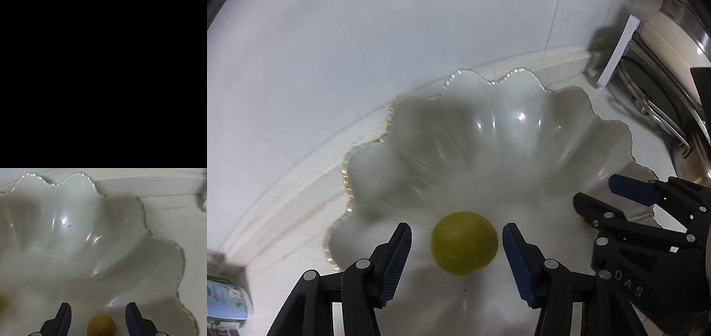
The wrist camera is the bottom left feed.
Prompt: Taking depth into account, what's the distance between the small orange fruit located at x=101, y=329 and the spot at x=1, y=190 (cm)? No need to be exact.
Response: 20 cm

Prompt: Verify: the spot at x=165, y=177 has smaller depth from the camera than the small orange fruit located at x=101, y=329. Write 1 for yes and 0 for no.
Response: 0

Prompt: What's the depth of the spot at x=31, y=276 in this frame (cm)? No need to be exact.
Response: 16 cm

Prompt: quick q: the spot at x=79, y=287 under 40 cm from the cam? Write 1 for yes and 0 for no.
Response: 1

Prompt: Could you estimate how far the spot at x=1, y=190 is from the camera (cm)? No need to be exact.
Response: 16 cm

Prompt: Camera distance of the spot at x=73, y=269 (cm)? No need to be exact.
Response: 17 cm

